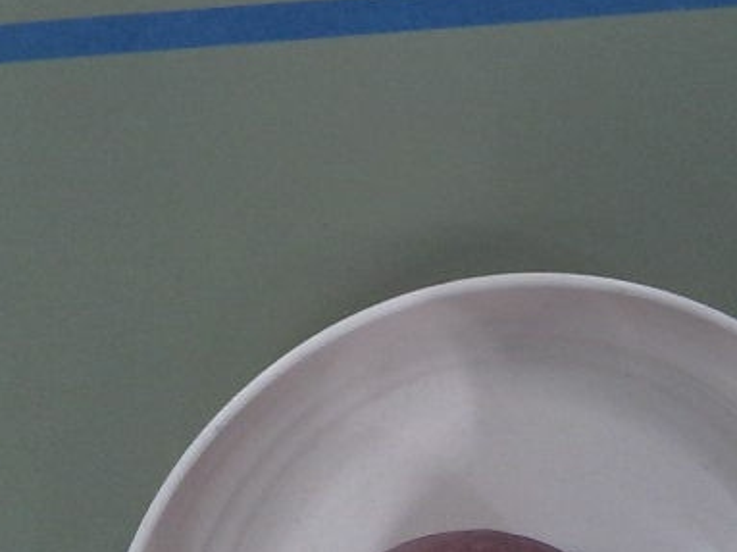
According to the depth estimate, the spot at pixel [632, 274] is 23.1 cm from the camera.
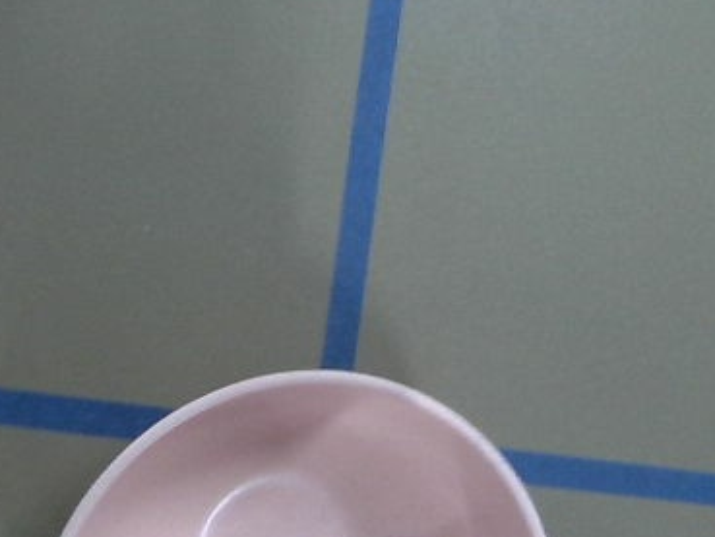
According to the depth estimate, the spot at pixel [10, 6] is 24.7 cm from the camera.
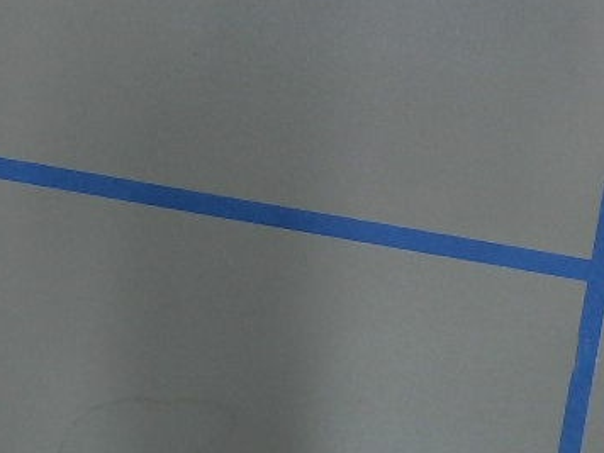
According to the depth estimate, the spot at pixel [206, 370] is 37.1 cm from the camera.
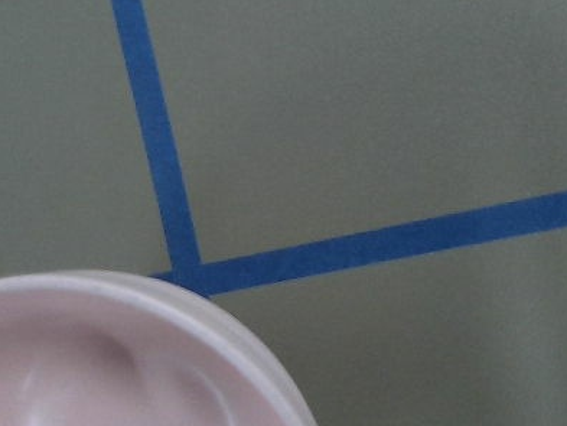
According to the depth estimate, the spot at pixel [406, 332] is 20.3 cm from the camera.
